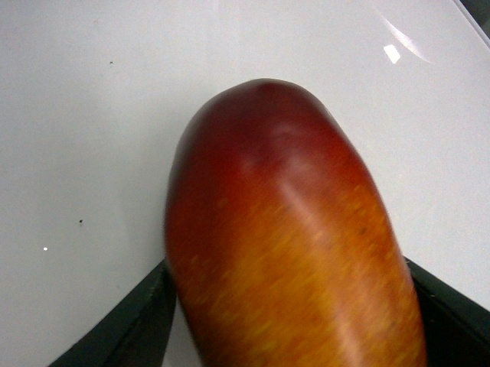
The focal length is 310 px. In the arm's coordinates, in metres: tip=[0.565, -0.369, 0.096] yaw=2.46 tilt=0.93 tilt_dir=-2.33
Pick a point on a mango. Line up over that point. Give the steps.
Mango: pixel (283, 245)
Where the gripper would land: (279, 259)
Offset right in the picture ≈ -0.005 m
Offset up in the picture ≈ -0.004 m
Picture right, in the arm's axes = (cos(yaw), sin(yaw)) = (cos(2.46), sin(2.46)) = (-0.777, 0.630)
Picture up, in the arm's axes = (-sin(yaw), cos(yaw)) = (-0.630, -0.777)
Move = offset right · picture right + offset up · picture up = -0.005 · (-0.777, 0.630) + (-0.004) · (-0.630, -0.777) = (0.006, 0.000) m
Target = tip + move = (0.565, -0.369) + (0.006, 0.000) = (0.571, -0.369) m
Length of the move = √(0.006² + 0.000²) = 0.006 m
Lined up to begin with (within 0.02 m)? 0.006 < 0.02, so yes
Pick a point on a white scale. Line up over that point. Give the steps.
White scale: pixel (85, 115)
Where the gripper would land: (279, 259)
Offset right in the picture ≈ -0.074 m
Offset up in the picture ≈ 0.057 m
Picture right, in the arm's axes = (cos(yaw), sin(yaw)) = (cos(2.46), sin(2.46)) = (-0.777, 0.630)
Picture up, in the arm's axes = (-sin(yaw), cos(yaw)) = (-0.630, -0.777)
Move = offset right · picture right + offset up · picture up = -0.074 · (-0.777, 0.630) + 0.057 · (-0.630, -0.777) = (0.022, -0.091) m
Target = tip + move = (0.565, -0.369) + (0.022, -0.091) = (0.587, -0.460) m
Length of the move = √(0.022² + (-0.091)²) = 0.094 m
Lined up to begin with (within 0.02 m)? 0.094 ≥ 0.02, so no
